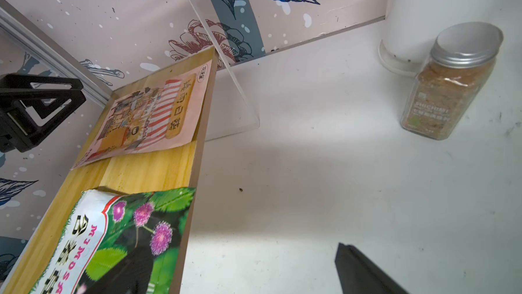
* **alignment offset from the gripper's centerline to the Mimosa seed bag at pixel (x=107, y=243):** 0.11 meters left, then 0.05 meters down
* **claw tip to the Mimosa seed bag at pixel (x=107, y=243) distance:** 0.12 meters
